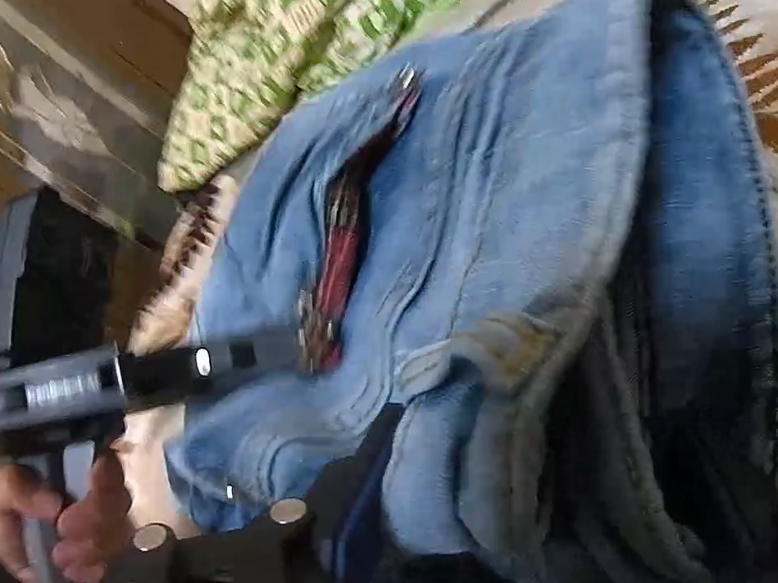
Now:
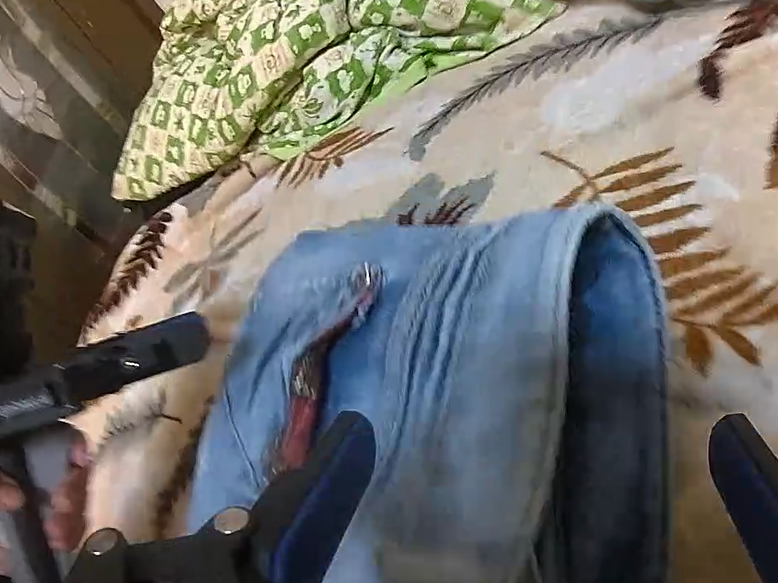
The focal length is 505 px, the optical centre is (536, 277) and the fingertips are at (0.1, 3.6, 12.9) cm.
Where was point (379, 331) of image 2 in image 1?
[418, 130]
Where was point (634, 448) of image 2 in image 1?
[725, 224]
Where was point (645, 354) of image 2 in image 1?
[724, 124]
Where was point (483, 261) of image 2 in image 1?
[536, 33]
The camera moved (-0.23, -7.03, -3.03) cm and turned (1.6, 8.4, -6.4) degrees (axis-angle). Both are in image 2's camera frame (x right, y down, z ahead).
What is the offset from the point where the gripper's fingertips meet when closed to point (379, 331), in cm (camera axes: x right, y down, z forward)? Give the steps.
In image 1: (418, 130)
Lens distortion: small
Corrected for the turn = (418, 130) rotated by (-1.6, -8.4, 6.4) degrees = (355, 122)
Parallax in y = 122 − 331 = -209 px
Pixels from centre = 122 − 277 = -155 px
Depth = (focal length × move down − pixels from centre × move ahead) / parallax = (505 × (-7.03) − (-155) × (-3.03)) / (-209) = (-3550.15 − 469.65) / (-209) = -4019.8 / (-209) = 19.2 cm
Right of the camera ≈ -6.2 cm
Down from the camera ≈ 2.1 cm
Offset = (right, down, depth) − fingertips = (-6.2, 2.1, 19.2) − (0.1, 3.6, 12.9) = (-6.3, -1.5, 6.3) cm
Between the fingers? no
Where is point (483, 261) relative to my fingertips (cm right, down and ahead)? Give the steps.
In image 1: (536, 33)
Lens distortion: too large to triangulate
Estimated depth ≈ 18.2 cm
Right of the camera = (x − centre x) × depth / focal length = (483 − 536) × 18.2 / 505 = -1.9 cm
Down from the camera = (y − centre y) × depth / focal length = (261 − 277) × 18.2 / 505 = -0.6 cm
Offset = (right, down, depth) − fingertips = (-1.9, -0.6, 18.2) − (0.1, 3.6, 12.9) = (-2.0, -4.2, 5.3) cm
Between the fingers? no
